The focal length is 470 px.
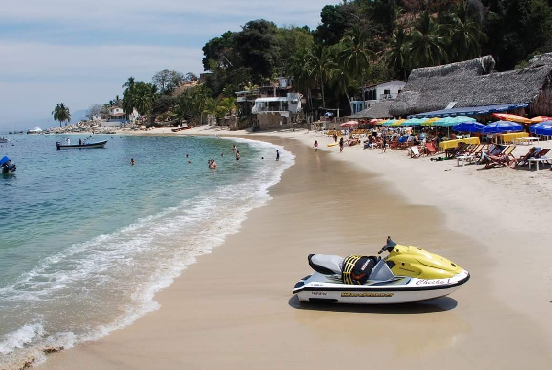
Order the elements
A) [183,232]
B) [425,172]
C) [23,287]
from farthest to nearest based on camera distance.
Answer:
[425,172], [183,232], [23,287]

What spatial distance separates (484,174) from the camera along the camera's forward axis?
18.8 m

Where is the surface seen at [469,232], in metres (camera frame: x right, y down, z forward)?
(4.60, 1.14, 11.40)

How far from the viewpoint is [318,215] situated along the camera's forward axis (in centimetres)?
1449

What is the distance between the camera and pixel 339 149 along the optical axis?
38817 mm

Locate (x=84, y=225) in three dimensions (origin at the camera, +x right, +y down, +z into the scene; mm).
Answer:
(-6454, 1379, 15433)

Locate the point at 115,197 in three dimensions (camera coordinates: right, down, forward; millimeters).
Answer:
(-7510, 592, 21489)

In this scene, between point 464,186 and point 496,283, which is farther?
point 464,186

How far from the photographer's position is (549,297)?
7278 millimetres

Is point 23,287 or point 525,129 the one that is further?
point 525,129

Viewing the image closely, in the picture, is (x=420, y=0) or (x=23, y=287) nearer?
(x=23, y=287)

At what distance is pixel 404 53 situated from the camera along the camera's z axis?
59.1 meters

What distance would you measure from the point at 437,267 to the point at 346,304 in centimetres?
153

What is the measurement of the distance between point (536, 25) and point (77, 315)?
54.4m

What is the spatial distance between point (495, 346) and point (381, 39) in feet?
254

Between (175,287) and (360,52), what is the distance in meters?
54.4

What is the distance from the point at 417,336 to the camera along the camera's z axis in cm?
659

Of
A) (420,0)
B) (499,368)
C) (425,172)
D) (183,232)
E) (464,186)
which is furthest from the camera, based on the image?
(420,0)

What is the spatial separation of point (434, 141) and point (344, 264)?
24219mm

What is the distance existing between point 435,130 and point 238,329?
31.6m

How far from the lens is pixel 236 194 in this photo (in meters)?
20.6

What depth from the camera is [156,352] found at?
6.50 metres

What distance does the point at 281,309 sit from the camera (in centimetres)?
766
